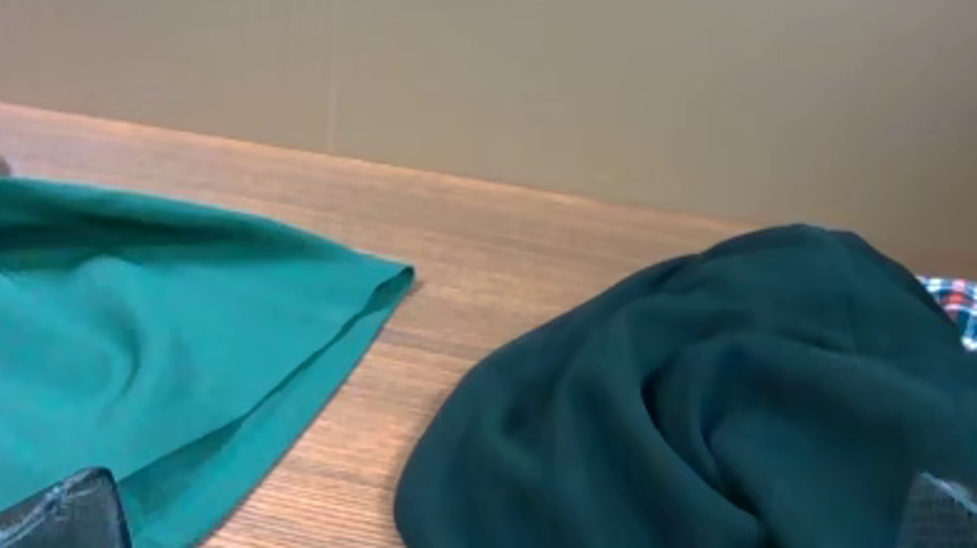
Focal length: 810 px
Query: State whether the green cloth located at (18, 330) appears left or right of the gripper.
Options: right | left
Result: left
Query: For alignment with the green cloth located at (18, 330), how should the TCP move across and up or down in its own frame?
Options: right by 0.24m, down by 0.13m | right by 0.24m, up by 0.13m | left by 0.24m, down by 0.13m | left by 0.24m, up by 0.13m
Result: left by 0.24m, down by 0.13m
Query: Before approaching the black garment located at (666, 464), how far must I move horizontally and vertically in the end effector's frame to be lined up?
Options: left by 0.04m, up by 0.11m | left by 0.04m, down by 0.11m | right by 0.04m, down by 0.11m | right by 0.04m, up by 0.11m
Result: right by 0.04m, down by 0.11m
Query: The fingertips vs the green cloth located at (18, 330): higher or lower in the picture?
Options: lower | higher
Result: lower
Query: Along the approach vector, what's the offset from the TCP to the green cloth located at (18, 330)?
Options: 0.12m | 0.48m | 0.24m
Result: 0.24m
